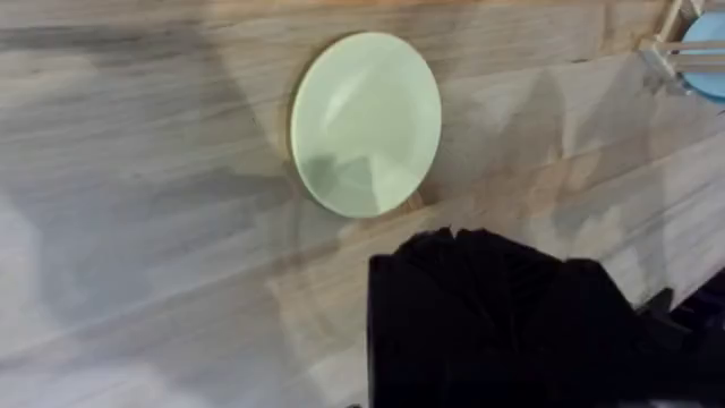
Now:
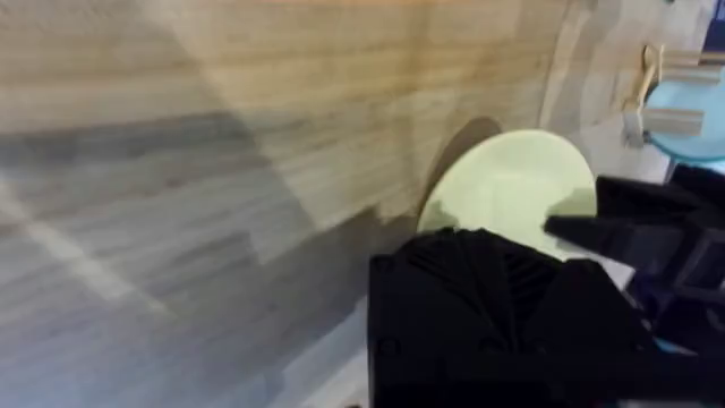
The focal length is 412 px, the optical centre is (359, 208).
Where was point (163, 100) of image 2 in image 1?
[16, 15]
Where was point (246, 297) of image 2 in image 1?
[110, 159]
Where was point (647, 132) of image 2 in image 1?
[680, 74]
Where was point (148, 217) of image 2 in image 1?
[18, 89]
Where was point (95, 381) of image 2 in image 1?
out of view
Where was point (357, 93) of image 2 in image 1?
[192, 16]
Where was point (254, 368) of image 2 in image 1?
[128, 215]
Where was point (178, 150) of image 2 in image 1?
[33, 48]
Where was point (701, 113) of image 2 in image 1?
out of view
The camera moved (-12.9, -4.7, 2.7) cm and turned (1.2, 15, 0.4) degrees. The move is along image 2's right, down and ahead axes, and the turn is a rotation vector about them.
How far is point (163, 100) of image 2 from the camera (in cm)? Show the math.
In image 1: (16, 15)
Lens distortion: small
Corrected for the turn = (16, 15) rotated by (-1.2, -15, -0.4) degrees = (-220, -32)
Shift in x = -220 - 163 = -383 px
Pixels from centre = -220 - 359 = -579 px
Depth = (focal length * move right - pixels from centre * move ahead) / shift = (412 * (-12.9) - (-579) * 2.7) / (-383) = (-5314.8 - (-1563.3)) / (-383) = -3751.5 / (-383) = 9.8 cm
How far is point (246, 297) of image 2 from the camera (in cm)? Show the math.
In image 1: (110, 159)
Lens distortion: small
Corrected for the turn = (110, 159) rotated by (-1.2, -15, -0.4) degrees = (-69, 160)
Shift in x = -69 - 246 = -315 px
Pixels from centre = -69 - 359 = -428 px
Depth = (focal length * move right - pixels from centre * move ahead) / shift = (412 * (-12.9) - (-428) * 2.7) / (-315) = (-5314.8 - (-1155.6)) / (-315) = -4159.2 / (-315) = 13.2 cm
